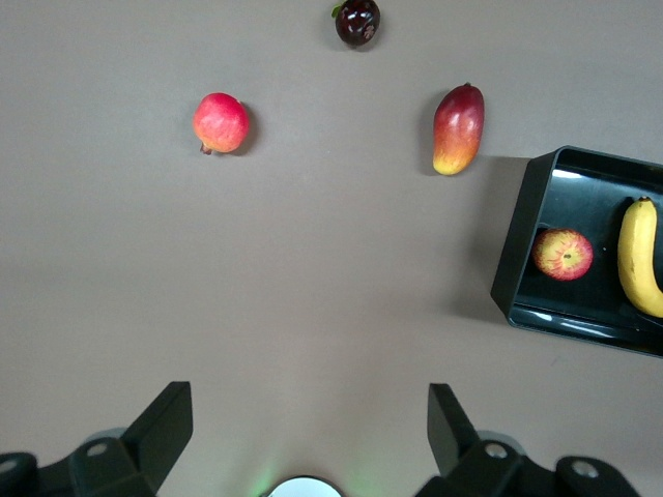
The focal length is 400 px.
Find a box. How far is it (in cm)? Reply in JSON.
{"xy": [576, 188], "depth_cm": 60.2}
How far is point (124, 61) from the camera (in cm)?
60.0
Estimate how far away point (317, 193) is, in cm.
62.0
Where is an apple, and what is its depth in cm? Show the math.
Pixel: (563, 254)
Edge pixels: (562, 228), (562, 280)
Apparent span = 280 - 228 = 52 px
Physical span ≈ 7.3 cm
Depth = focal length * physical span / apparent span = 400 * 7.3 / 52 = 56.2 cm
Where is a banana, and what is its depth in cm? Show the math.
Pixel: (643, 292)
Edge pixels: (634, 202), (642, 311)
Apparent span = sqrt((642 - 634)^2 + (311 - 202)^2) = 109 px
Physical span ≈ 16.4 cm
Depth = focal length * physical span / apparent span = 400 * 16.4 / 109 = 60.2 cm
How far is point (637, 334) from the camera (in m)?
0.634
